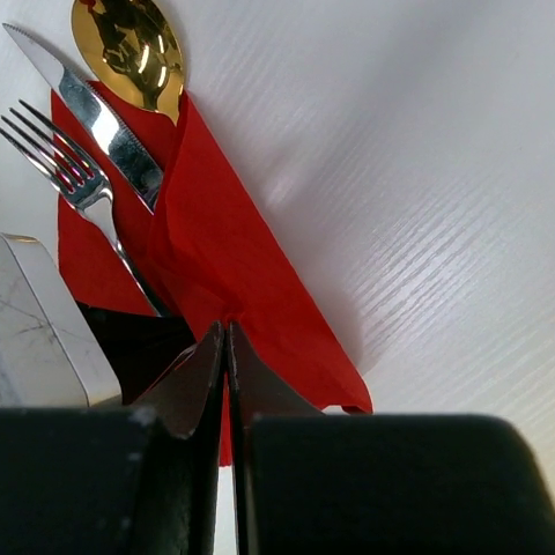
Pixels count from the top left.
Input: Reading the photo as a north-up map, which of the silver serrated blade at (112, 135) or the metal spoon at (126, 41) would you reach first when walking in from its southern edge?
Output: the silver serrated blade
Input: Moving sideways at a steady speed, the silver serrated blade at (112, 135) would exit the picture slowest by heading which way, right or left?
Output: right
